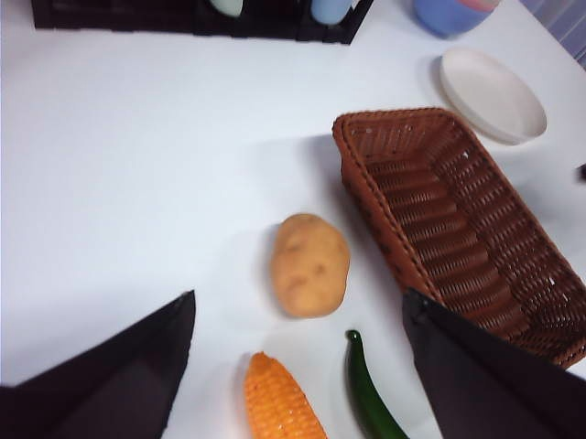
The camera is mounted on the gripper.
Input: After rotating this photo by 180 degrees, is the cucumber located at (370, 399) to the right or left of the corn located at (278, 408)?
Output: left
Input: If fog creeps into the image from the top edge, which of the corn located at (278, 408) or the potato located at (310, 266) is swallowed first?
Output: the potato
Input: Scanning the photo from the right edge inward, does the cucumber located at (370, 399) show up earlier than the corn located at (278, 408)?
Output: yes
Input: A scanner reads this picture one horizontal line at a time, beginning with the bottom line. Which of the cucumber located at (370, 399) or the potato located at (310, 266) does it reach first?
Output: the cucumber
